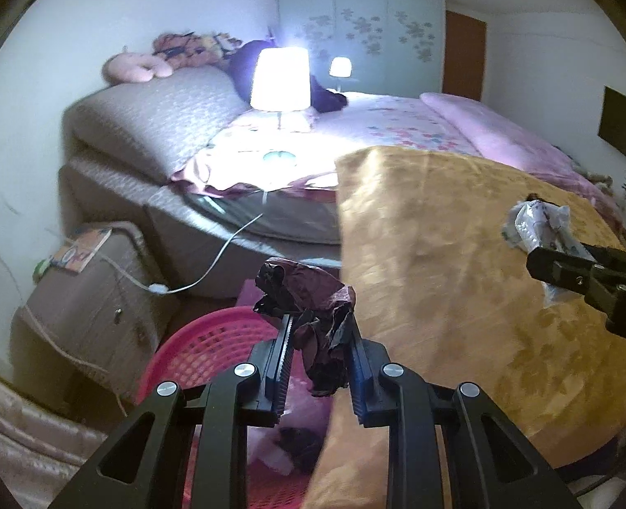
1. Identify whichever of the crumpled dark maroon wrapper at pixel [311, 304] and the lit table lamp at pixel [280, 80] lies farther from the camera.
lit table lamp
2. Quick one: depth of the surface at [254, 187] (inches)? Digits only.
26.6
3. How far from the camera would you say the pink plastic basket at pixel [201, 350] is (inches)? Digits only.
9.6
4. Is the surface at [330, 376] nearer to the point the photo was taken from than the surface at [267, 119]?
yep
